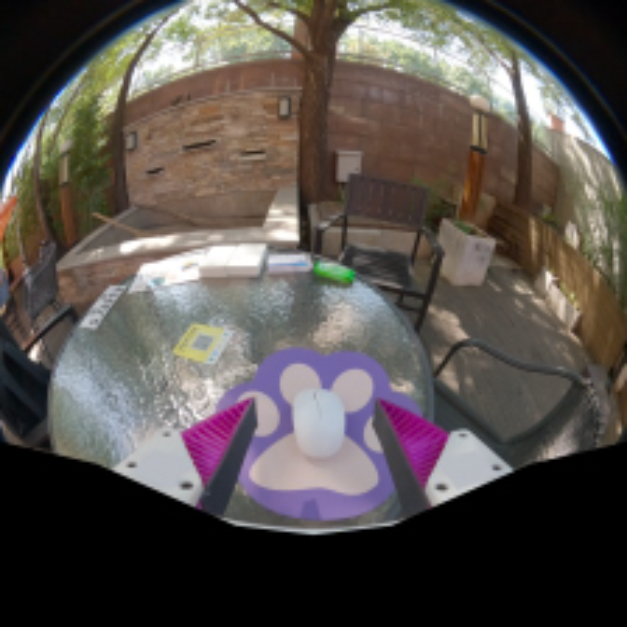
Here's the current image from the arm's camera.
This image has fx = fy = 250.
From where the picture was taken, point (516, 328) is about 5.1 feet away.
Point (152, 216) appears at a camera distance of 9.4 feet.
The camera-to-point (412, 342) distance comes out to 1.3 feet.
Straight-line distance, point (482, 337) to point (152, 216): 13.9 feet.
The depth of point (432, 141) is 8.6 feet.
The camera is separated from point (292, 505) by 0.7 feet.
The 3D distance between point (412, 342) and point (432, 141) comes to 12.3 feet.
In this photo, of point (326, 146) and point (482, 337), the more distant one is point (326, 146).
